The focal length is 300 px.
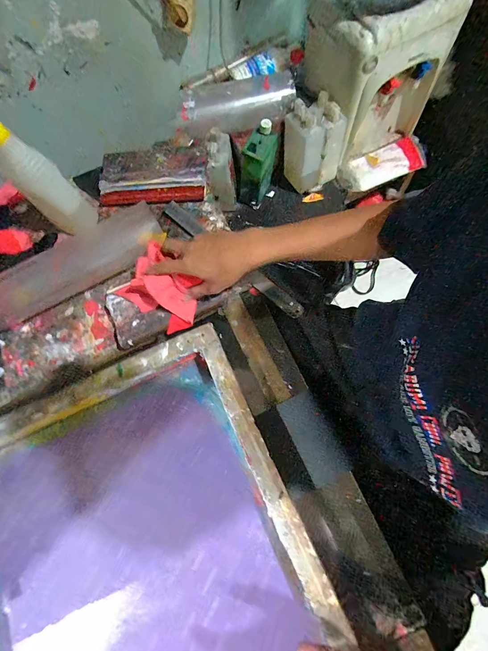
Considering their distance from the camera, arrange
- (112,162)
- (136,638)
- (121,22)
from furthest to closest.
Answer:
(121,22) > (112,162) > (136,638)

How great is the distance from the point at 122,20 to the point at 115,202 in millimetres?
411

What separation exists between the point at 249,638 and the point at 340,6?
1.074m

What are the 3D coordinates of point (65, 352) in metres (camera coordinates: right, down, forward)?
(-0.299, 0.046, 0.503)

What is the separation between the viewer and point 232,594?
38.4cm

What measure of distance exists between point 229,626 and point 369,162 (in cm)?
103.6

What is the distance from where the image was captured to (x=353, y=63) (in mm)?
630

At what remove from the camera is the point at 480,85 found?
715 millimetres

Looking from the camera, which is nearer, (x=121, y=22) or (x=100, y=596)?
(x=100, y=596)

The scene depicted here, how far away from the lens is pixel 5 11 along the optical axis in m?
0.561

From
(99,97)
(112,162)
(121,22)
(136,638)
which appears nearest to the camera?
(136,638)

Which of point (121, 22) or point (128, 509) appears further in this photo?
point (121, 22)

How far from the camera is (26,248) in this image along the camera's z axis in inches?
21.79

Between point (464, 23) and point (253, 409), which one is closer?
point (253, 409)

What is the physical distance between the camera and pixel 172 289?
0.470 meters

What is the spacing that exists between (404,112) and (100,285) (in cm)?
88.5

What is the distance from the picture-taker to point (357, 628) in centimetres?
36.0

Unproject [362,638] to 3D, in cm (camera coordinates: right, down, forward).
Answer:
(14.0, 36.9, 35.5)

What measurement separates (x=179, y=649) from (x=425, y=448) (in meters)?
0.387

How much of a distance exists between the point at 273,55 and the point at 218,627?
3.554 ft

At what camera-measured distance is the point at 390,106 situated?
2.533ft

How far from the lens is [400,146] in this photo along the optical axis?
33.31 inches

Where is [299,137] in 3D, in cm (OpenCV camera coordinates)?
(13.2, -45.1, 72.3)
